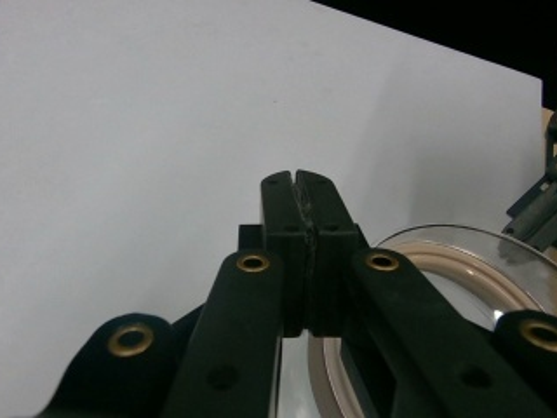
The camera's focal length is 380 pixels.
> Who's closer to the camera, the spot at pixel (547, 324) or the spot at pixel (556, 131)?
The spot at pixel (547, 324).
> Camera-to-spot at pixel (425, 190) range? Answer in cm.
28.6 cm.
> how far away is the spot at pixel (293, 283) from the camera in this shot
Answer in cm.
8.6 cm.
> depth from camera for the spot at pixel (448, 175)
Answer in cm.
30.2 cm.
